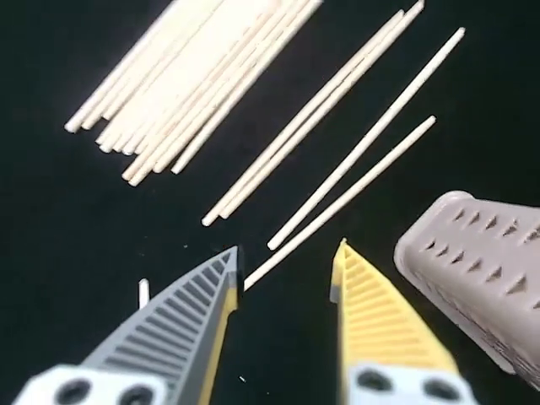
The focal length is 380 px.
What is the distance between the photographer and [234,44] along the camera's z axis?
25.4cm

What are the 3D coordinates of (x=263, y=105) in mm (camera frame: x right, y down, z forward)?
(2, -62, 259)

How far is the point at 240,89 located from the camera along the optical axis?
0.841ft

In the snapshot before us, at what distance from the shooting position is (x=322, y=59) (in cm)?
25.8

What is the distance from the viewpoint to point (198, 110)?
0.256m

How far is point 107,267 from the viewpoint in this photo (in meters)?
0.267

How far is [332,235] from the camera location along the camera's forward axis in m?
0.271

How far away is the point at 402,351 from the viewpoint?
0.278 ft

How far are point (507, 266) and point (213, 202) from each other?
0.173 m

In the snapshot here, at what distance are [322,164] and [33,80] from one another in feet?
0.650

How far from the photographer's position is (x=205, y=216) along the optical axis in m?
0.266

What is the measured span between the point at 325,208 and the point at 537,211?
121 millimetres

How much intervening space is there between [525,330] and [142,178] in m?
0.224

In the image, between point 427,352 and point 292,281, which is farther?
point 292,281

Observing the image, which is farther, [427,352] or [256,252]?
[256,252]

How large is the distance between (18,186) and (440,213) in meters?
0.285

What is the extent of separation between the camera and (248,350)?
0.279 m

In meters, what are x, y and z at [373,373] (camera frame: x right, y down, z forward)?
(0.022, 0.035, 0.076)

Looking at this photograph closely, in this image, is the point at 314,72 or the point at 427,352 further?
the point at 314,72

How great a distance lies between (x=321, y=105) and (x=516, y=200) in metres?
0.156

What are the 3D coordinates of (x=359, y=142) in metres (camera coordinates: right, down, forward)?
(0.068, -0.038, 0.265)
